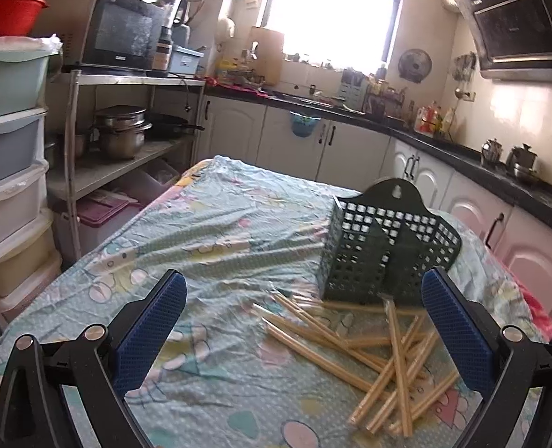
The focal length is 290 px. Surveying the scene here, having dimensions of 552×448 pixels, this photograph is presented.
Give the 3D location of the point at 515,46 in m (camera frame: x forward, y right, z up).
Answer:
(0.907, 1.261, 0.912)

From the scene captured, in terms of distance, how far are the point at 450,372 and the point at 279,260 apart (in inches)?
11.22

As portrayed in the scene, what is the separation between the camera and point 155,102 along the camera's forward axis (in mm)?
1680

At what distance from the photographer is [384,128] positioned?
5.507 feet

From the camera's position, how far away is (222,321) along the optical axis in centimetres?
29.7

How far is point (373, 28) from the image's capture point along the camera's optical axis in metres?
1.917

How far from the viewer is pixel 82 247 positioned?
0.836 meters

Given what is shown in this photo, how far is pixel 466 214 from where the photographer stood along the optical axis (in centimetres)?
84.5

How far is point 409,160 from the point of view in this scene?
139.0 cm

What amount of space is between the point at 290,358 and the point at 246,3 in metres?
2.453

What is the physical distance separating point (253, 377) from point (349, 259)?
0.579 feet

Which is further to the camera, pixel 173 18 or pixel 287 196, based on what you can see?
pixel 173 18

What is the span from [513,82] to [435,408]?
5.931 ft

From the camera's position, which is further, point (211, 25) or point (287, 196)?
point (211, 25)

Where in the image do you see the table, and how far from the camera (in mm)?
[216, 370], 241 mm

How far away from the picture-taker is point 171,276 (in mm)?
103

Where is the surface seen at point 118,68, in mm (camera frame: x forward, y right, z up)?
(757, -543, 500)

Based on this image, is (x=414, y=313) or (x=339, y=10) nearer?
(x=414, y=313)
